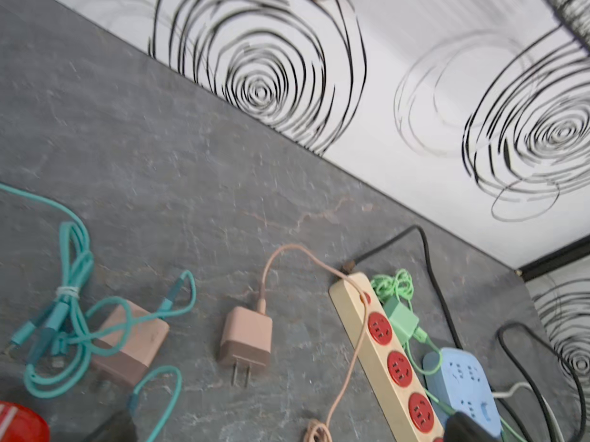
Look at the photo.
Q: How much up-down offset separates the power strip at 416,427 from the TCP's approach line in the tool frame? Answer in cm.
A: down: 22.1 cm
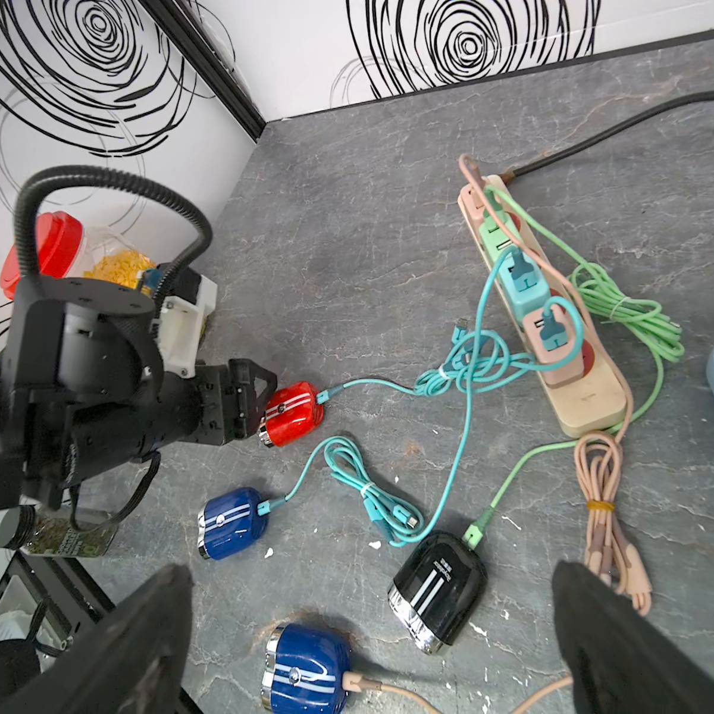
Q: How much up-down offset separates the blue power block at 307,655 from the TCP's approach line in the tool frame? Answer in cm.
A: down: 24.3 cm
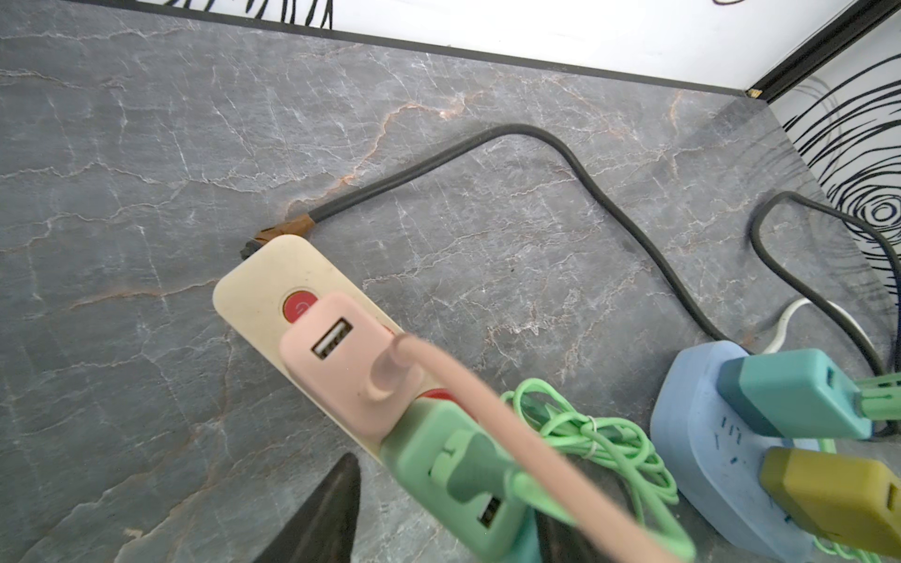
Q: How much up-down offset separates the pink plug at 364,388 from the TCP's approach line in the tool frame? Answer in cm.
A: up: 2.3 cm
